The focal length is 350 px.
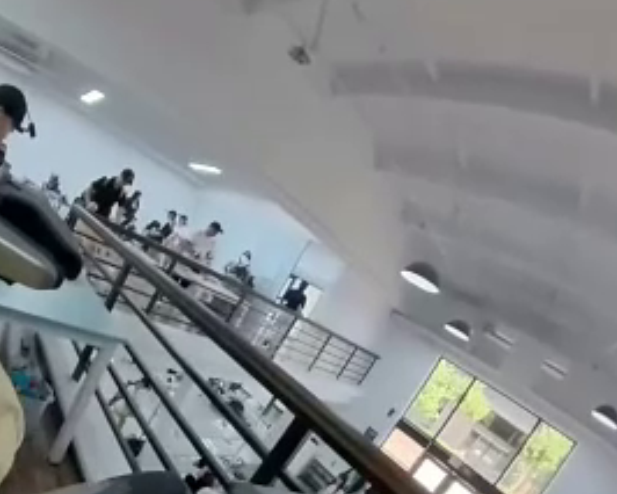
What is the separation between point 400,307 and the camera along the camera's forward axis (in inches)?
295.02

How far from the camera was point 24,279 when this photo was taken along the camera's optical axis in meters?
0.22

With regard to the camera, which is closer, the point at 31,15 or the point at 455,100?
the point at 31,15

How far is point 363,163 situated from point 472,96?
236.3 cm

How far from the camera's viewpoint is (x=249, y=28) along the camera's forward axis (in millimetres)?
3679

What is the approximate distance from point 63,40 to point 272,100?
2.47 metres

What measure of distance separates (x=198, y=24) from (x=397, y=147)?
314.2 centimetres

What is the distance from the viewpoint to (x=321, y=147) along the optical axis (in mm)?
5160

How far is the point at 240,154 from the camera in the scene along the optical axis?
4.47 metres

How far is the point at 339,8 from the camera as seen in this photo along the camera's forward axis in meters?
3.22

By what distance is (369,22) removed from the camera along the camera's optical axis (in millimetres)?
3263

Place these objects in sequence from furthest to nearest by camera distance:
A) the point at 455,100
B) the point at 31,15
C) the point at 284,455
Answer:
the point at 455,100 > the point at 31,15 > the point at 284,455

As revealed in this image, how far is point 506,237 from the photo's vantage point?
5090 millimetres

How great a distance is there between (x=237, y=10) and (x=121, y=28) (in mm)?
1224

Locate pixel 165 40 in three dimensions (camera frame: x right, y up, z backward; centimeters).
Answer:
(-130.0, 218.1, -323.6)

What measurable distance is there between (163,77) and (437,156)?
356.3 cm

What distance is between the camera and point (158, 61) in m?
3.32

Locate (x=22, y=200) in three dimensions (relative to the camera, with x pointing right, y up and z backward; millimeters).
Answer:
(-259, 56, -257)

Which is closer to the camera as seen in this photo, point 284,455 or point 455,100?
point 284,455

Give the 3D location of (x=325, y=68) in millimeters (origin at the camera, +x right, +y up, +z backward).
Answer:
(294, 2177, -4330)

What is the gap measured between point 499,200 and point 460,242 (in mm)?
1394

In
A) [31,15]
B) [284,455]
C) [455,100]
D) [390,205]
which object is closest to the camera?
[284,455]
